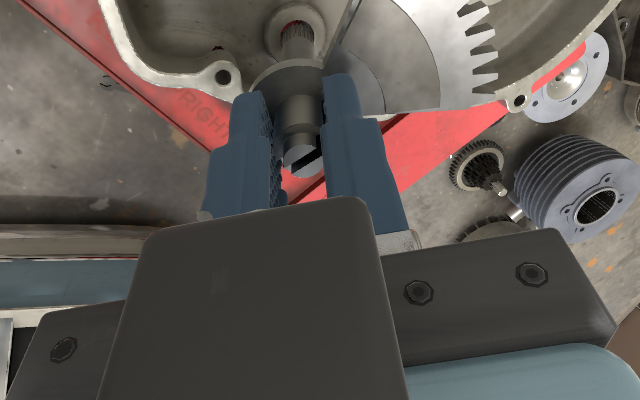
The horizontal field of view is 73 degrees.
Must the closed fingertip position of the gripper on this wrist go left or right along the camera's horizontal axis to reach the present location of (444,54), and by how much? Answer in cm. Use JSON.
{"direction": "right", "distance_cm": 5.0}

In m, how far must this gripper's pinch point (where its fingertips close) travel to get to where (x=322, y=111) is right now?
0.009

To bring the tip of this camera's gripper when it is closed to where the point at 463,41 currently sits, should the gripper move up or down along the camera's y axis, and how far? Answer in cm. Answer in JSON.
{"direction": "up", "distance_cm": 2.3}

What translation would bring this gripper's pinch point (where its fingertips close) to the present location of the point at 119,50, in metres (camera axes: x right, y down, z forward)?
(-0.075, -0.032, 0.022)

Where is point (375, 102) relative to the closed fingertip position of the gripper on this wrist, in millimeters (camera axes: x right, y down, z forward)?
(28, -6, 2)

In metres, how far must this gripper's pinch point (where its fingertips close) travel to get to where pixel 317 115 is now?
0.01

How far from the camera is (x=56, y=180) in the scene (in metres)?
0.49

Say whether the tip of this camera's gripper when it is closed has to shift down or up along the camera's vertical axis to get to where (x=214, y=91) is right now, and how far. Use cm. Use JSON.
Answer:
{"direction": "up", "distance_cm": 2.0}

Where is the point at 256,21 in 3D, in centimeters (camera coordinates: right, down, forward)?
(-3.2, -9.1, 21.9)

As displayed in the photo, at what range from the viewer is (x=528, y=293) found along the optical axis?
0.07m

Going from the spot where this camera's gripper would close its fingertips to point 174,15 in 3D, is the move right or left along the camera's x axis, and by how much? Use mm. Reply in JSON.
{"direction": "left", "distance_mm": 63}

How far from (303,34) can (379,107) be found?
7.5cm

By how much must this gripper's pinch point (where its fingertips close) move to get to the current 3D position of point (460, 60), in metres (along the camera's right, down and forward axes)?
(0.056, -0.018, -0.007)

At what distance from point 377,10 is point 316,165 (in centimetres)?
5.2

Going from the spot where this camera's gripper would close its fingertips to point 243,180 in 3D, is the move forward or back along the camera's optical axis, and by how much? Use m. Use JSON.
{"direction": "back", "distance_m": 0.042}

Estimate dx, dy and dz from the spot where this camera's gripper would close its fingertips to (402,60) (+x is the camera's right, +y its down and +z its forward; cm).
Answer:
(3.5, -1.7, -1.0)

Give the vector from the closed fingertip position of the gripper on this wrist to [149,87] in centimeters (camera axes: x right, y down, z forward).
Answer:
(-10.0, -4.1, 11.5)

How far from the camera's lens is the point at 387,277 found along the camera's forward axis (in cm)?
7.2

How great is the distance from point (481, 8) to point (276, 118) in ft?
0.25

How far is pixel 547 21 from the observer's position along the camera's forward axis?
0.25 m
